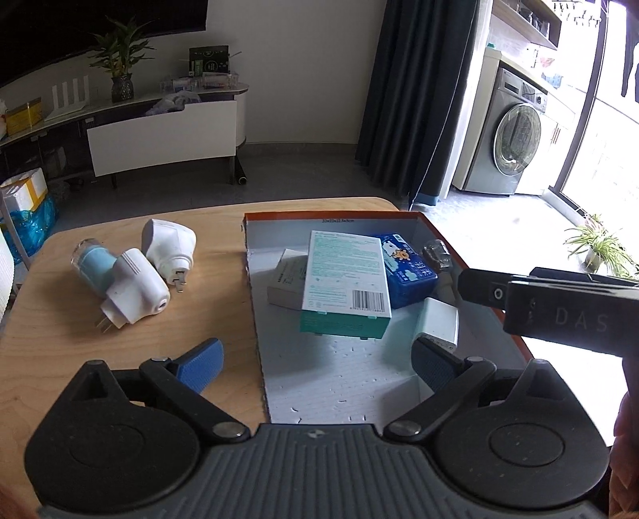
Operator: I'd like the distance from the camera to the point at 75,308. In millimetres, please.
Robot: 239
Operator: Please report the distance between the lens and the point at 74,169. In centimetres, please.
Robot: 97.2
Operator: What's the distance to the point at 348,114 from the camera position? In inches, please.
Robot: 58.4
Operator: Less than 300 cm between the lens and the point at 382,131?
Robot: yes
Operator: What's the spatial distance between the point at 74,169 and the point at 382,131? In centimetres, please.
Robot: 146.0
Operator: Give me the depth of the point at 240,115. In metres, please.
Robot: 1.036
